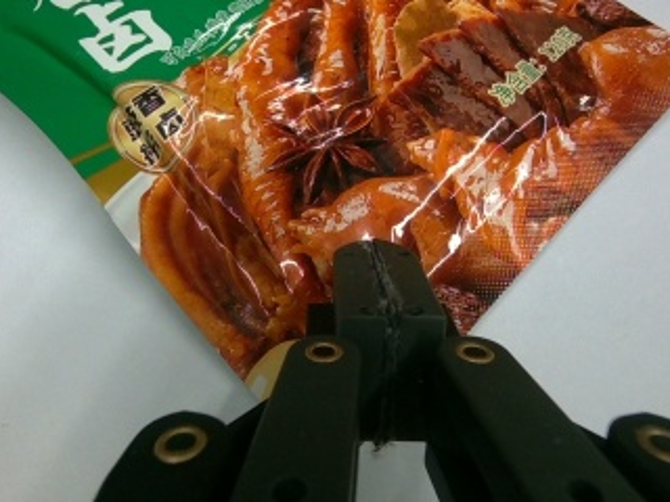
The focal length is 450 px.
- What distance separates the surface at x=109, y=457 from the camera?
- That's 4.0 inches.
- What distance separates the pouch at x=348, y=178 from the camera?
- That's 4.4 inches.
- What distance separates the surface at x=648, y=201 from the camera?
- That's 5.1 inches.
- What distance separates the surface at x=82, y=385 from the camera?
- That's 4.2 inches.
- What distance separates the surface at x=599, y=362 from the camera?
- That's 4.4 inches.
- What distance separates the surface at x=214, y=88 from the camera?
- That's 4.8 inches.
